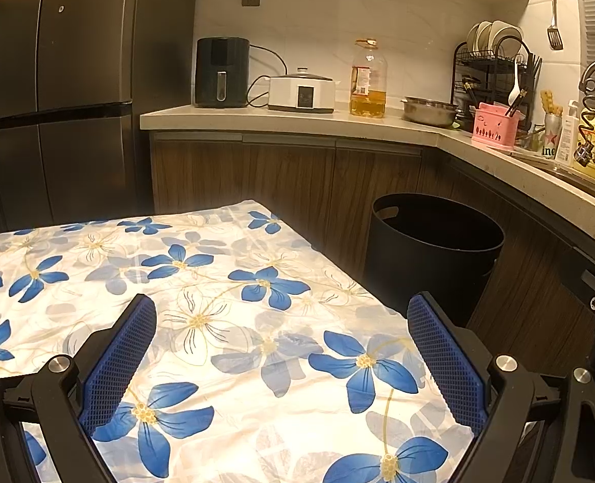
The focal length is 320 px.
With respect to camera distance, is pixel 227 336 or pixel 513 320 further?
pixel 513 320

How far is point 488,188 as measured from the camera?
690 mm

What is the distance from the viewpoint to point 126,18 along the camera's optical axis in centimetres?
63.3

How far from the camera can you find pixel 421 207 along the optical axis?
0.565 metres

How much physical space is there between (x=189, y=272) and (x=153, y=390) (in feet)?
0.619

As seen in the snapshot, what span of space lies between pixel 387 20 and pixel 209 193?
1.175 meters

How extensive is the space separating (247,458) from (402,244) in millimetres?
313

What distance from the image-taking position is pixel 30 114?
0.718 metres

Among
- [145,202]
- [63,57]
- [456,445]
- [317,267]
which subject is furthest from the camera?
[145,202]

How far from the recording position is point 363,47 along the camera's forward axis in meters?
1.107

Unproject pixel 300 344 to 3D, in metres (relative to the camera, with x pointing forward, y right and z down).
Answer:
(0.308, 0.004, 0.105)

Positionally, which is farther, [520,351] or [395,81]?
[395,81]

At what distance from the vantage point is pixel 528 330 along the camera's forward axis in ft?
1.656

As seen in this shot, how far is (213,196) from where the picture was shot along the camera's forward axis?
40.17 inches

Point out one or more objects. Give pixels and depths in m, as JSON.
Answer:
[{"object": "tall fridge", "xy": [69, 58], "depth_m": 0.650}, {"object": "flowered tablecloth", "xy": [192, 313], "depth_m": 0.326}]

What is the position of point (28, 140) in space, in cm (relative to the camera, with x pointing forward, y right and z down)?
(75.9, -93.8, -32.9)

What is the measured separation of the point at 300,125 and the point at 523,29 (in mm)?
1235

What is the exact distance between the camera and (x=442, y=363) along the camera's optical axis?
0.285ft
